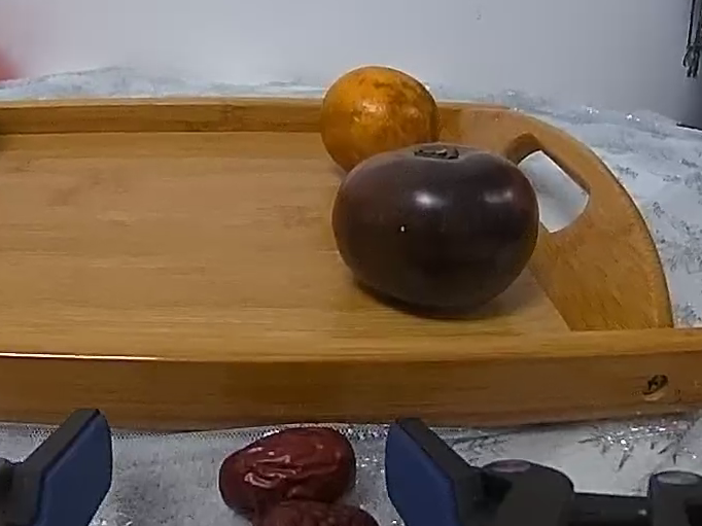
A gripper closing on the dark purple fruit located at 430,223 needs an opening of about 6cm.
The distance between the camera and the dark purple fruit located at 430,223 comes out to 22cm.
